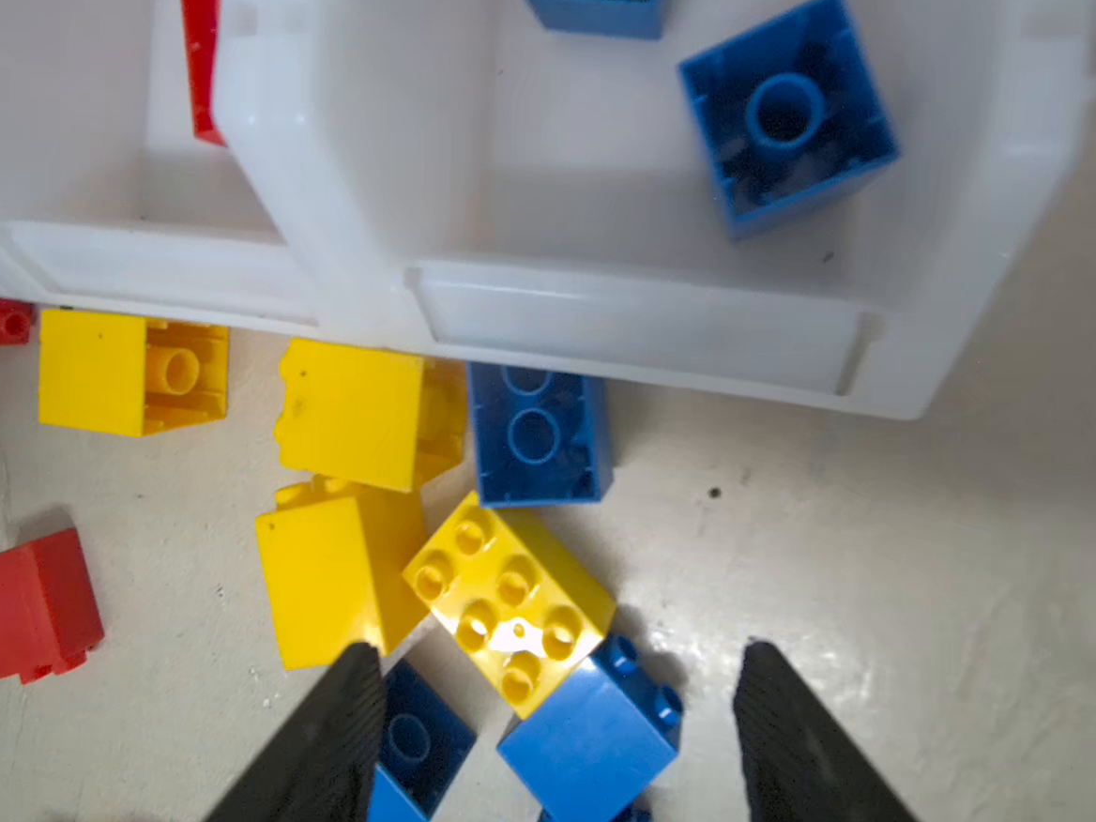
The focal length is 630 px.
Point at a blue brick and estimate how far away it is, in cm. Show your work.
Pixel: (590, 742)
Edge pixels: (538, 799), (657, 685)
Apparent size = sqrt((657 - 538)^2 + (799 - 685)^2) = 165 px
Actual size: about 4.2 cm
Depth = focal length * actual size / apparent size = 630 * 4.2 / 165 = 16.0 cm
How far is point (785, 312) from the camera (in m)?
0.12
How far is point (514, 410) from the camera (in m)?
0.17
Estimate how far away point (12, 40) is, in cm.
16.9
